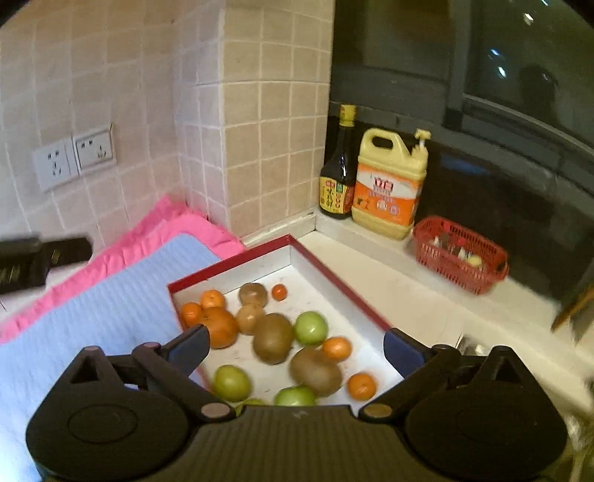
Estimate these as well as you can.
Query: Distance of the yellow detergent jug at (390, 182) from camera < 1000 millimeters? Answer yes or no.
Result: Yes
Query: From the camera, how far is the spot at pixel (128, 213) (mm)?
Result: 522 millimeters
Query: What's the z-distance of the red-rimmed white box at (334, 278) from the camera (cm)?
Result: 39.1 centimeters
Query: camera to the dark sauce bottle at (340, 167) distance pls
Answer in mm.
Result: 585 millimeters
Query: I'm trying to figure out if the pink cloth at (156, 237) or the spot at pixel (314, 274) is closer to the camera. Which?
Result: The spot at pixel (314, 274)
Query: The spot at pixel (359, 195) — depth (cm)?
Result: 58.8 centimeters
